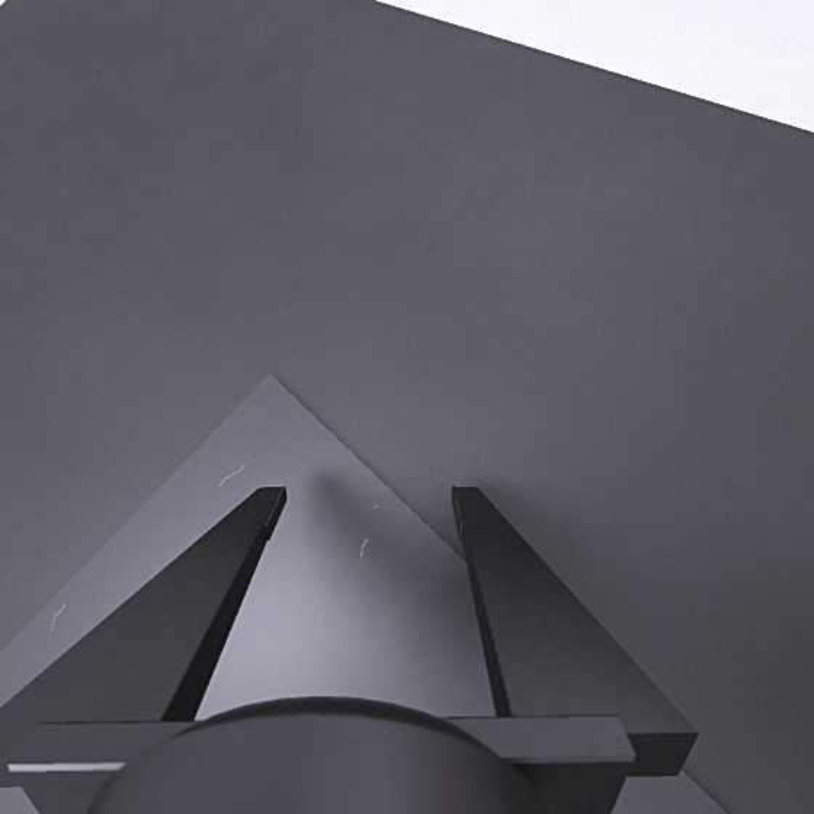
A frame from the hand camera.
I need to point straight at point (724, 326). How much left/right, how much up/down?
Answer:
Right by 0.131 meters, up by 0.050 meters.
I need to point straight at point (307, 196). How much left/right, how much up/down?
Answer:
Left by 0.034 meters, up by 0.099 meters.
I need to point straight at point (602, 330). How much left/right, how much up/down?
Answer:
Right by 0.089 meters, up by 0.047 meters.
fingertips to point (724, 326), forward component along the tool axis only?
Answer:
~0.030 meters.
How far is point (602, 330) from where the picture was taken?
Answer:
~0.152 meters.
